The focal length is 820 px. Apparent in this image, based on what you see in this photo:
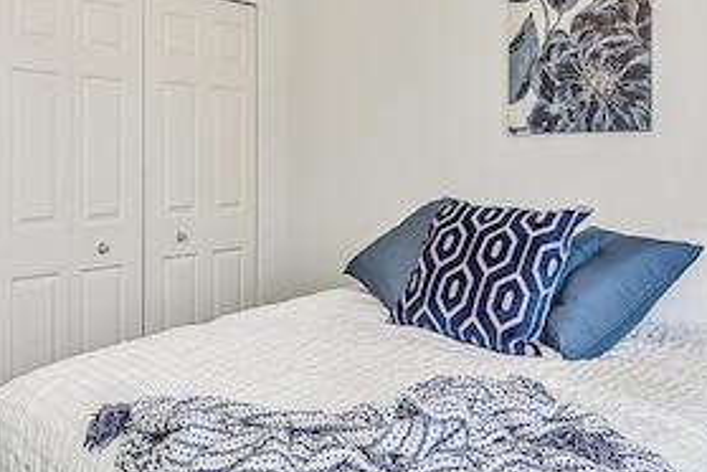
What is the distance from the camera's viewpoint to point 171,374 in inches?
77.6

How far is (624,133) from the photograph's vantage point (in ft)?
9.74

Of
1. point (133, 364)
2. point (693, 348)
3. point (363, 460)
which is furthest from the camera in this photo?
point (693, 348)

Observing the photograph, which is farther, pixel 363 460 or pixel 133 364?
pixel 133 364

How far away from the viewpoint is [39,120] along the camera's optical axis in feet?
9.61

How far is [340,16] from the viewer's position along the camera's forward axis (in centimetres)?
366

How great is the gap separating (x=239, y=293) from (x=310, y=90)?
100 centimetres

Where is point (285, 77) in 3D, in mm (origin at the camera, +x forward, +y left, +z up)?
(3864, 332, 757)

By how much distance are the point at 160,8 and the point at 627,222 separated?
2.00 m

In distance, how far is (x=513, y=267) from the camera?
8.02 ft

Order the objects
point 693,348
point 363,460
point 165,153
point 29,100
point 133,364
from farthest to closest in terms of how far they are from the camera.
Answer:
point 165,153
point 29,100
point 693,348
point 133,364
point 363,460

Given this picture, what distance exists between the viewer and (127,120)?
3.25 meters

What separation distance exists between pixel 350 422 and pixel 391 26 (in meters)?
2.30

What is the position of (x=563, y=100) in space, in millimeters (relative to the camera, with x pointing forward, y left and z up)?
(3080, -760, 502)

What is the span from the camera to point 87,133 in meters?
3.11

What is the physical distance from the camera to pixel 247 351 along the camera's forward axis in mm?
2208

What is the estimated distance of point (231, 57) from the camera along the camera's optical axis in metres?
3.68

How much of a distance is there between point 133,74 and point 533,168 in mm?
1619

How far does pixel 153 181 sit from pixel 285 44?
38.3 inches

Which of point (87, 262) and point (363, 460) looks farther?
point (87, 262)

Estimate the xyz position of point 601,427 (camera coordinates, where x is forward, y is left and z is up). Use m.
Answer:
(1.65, -0.47, -0.36)

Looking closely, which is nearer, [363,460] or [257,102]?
[363,460]

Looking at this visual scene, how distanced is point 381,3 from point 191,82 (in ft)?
2.92
